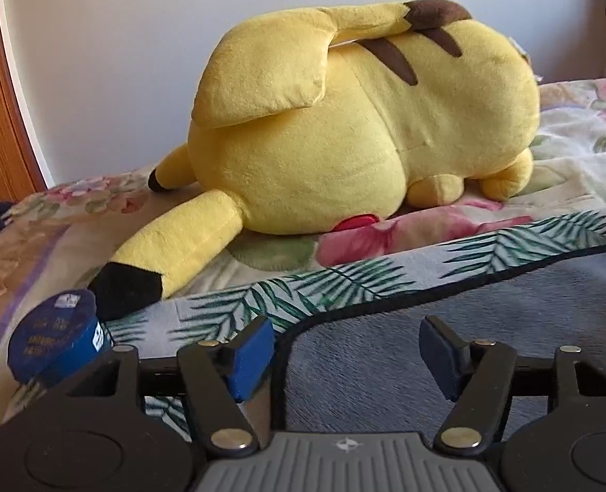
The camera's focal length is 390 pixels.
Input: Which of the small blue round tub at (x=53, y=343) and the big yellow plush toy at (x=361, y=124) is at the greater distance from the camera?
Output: The big yellow plush toy
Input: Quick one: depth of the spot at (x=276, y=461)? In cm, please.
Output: 5.6 cm
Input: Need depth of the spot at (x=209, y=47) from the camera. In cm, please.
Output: 123.1 cm
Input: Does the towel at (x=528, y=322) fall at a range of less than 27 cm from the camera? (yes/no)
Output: Yes
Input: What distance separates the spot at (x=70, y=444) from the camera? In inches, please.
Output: 2.2 in
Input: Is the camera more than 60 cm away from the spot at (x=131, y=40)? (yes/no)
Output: Yes
